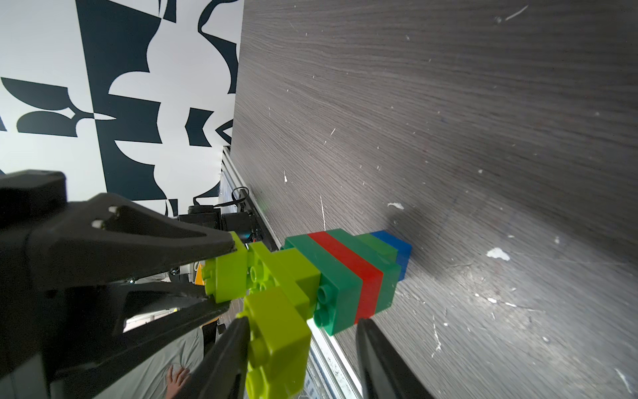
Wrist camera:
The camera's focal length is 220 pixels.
Which of the red block at pixel (369, 273) or the matte grey wood grain would a wiper moving downward from the image's top border reach sooner?
a) the red block b) the matte grey wood grain
Answer:
b) the matte grey wood grain
Project the centers of the matte grey wood grain and the red block at pixel (369, 273) onto the image's horizontal axis. Which end of the resulting interval, right or left, comes from the matte grey wood grain?
a) right b) left
Answer:
a) right
If the image is rotated 180 degrees, which side of the matte grey wood grain does the lime-green lego brick at pixel (280, 331) end up on: right or left?
a) left b) right
Answer:
b) right
To focus on the green brick at pixel (384, 248) instead of the lime-green lego brick at pixel (280, 331), should a photographer set the lens farther or nearer?
a) farther b) nearer
Answer:
a) farther
Which way, right or left, should a helper shove the green brick at pixel (384, 248), as seen by the camera, so the gap between it and the gripper grows?
a) right b) left
Answer:
a) right
When rendering a z-buffer whose values increase with distance from the camera, which has the larger value, the lime-green lego brick at pixel (280, 331) or the matte grey wood grain?
a) the lime-green lego brick b) the matte grey wood grain
Answer:
b) the matte grey wood grain
